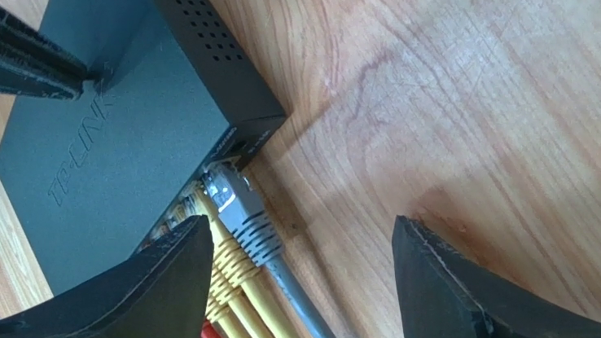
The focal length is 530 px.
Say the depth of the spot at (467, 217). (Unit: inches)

5.5 in.

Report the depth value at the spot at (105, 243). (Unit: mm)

212 mm.

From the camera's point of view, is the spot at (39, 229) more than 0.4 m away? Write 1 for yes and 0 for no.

0

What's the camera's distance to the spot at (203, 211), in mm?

176 mm.

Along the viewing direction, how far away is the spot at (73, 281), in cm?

23.5 cm.

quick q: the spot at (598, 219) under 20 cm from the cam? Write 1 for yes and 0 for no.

1

